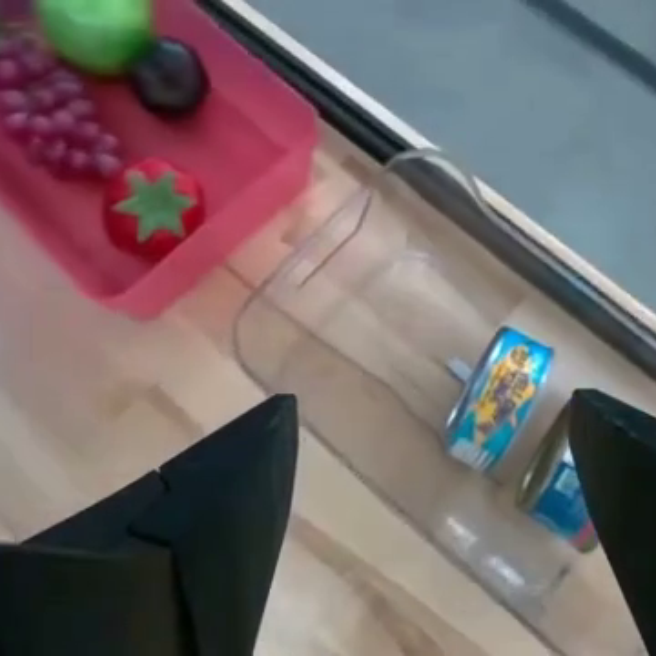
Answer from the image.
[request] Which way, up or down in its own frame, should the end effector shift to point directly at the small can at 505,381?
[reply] down
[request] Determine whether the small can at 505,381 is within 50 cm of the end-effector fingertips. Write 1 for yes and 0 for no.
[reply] 1
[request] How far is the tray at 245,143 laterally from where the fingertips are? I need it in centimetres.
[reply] 12.2 cm left
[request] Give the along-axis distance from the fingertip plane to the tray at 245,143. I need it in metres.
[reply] 0.371 m
